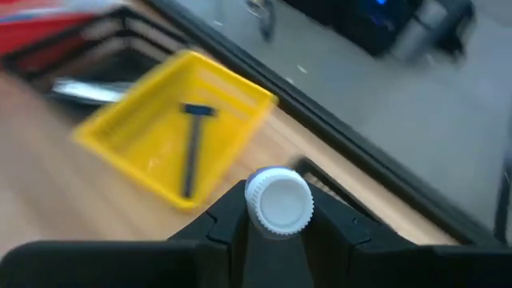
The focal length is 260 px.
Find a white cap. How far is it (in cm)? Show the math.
Pixel: (278, 192)
Opposite edges: (263, 170), (295, 233)
Size in the image = √((295 - 263)² + (233 - 170)²) = 71 px
True size ≈ 2.2 cm
Distance = focal length · true size / size in the image = 260 · 2.2 / 71 = 8.1 cm
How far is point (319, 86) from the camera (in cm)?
174.9
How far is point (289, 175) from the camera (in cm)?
8.5
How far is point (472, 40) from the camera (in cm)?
249.9
